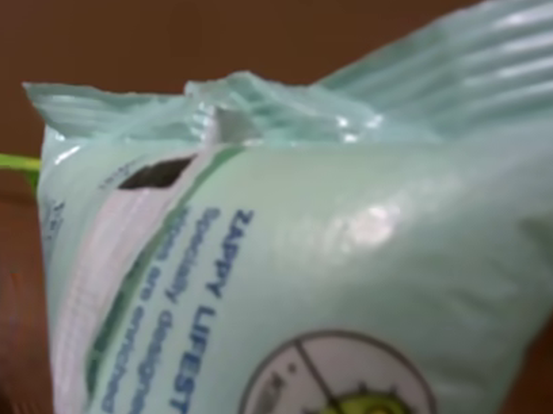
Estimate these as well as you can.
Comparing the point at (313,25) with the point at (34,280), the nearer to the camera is the point at (313,25).
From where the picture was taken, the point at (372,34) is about 18.0 in away.
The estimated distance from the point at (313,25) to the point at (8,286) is 20.3 in.
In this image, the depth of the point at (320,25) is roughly 17.7 in.
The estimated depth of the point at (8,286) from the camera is 22.4 in.
